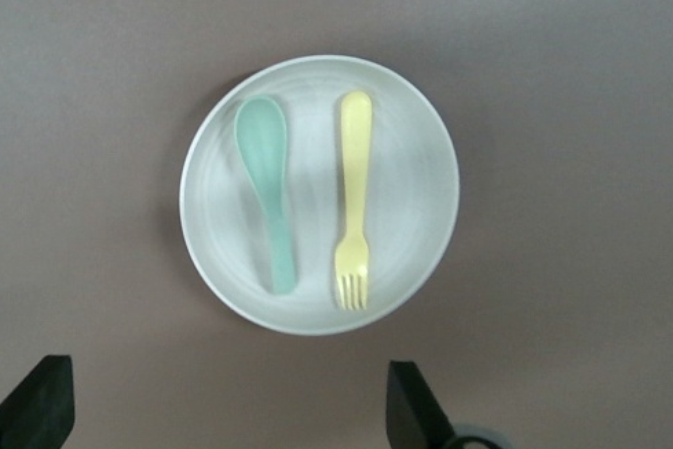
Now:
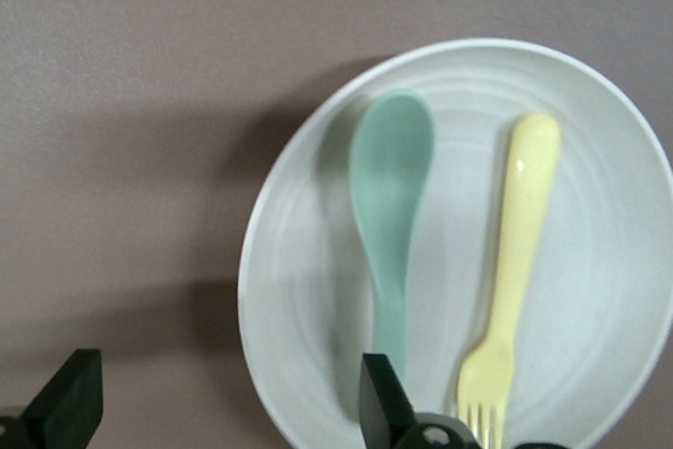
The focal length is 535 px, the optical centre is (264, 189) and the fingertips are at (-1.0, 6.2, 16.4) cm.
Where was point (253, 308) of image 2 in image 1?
[194, 235]
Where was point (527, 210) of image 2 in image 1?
[356, 152]
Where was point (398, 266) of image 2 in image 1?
[276, 198]
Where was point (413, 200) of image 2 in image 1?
[280, 159]
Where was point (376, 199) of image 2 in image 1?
[257, 162]
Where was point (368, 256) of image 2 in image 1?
[257, 194]
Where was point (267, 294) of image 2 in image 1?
[203, 225]
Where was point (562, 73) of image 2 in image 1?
[362, 69]
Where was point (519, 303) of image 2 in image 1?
[361, 209]
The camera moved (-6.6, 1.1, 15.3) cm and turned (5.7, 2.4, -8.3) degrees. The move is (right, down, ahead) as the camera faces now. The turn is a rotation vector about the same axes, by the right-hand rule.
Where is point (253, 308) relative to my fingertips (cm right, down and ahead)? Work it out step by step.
In image 1: (194, 235)
Lens distortion: small
With the camera's turn undone = (194, 235) rotated by (-5.7, -2.4, 8.3) degrees = (160, 277)
Parallax in x = 160 − 253 = -93 px
Pixels from centre = 160 − 264 = -104 px
Depth = (focal length × move right − pixels from centre × move ahead) ÷ parallax = (535 × (-6.6) − (-104) × 15.3) ÷ (-93) = (-3531 − (-1591.2)) ÷ (-93) = -1939.8 ÷ (-93) = 20.9 cm
Right of the camera = (x − centre x) × depth ÷ focal length = (253 − 264) × 20.9 ÷ 535 = -0.4 cm
Down from the camera = (y − centre y) × depth ÷ focal length = (308 − 189) × 20.9 ÷ 535 = 4.6 cm
Offset = (right, down, depth) − fingertips = (-0.4, 4.6, 20.9) − (-1.0, 6.2, 16.4) = (0.6, -1.6, 4.5) cm
If I closed now, would that point be between the fingertips? no
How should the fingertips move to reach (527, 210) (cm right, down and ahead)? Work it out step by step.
In image 1: (356, 152)
Lens distortion: small
With the camera's turn undone = (356, 152) rotated by (-5.7, -2.4, 8.3) degrees = (334, 217)
Parallax in x = 334 − 527 = -193 px
Pixels from centre = 334 − 264 = 70 px
Depth = (focal length × move right − pixels from centre × move ahead) ÷ parallax = (535 × (-6.6) − 70 × 15.3) ÷ (-193) = (-3531 − 1071) ÷ (-193) = -4602 ÷ (-193) = 23.8 cm
Right of the camera = (x − centre x) × depth ÷ focal length = (527 − 264) × 23.8 ÷ 535 = 11.7 cm
Down from the camera = (y − centre y) × depth ÷ focal length = (210 − 189) × 23.8 ÷ 535 = 0.9 cm
Offset = (right, down, depth) − fingertips = (11.7, 0.9, 23.8) − (-1.0, 6.2, 16.4) = (12.7, -5.3, 7.4) cm
If I closed now, would that point be between the fingertips? no
